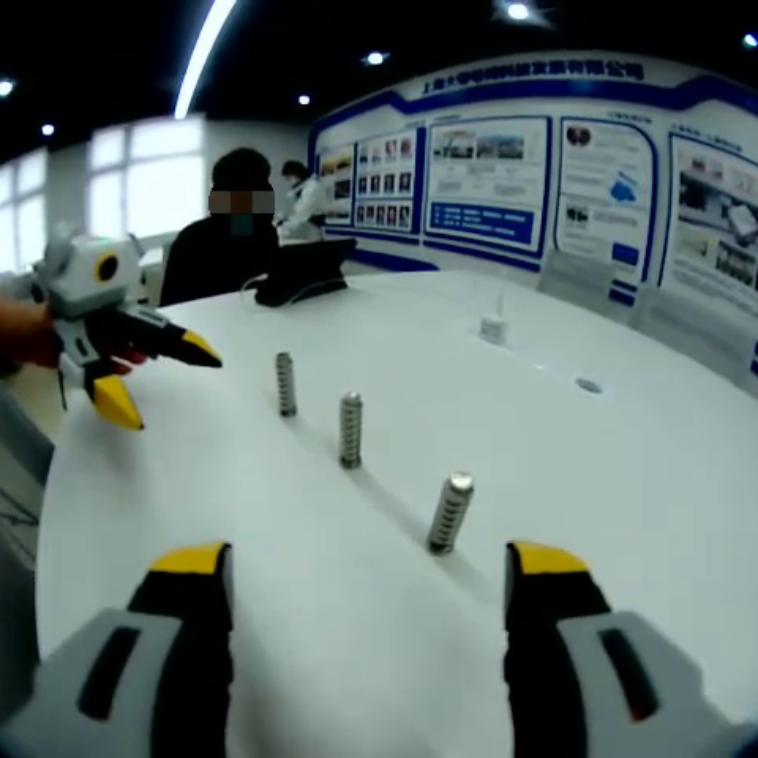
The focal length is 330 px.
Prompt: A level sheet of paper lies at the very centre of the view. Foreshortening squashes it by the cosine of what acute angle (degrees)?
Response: 62

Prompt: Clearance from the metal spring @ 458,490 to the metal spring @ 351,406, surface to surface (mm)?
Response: 80

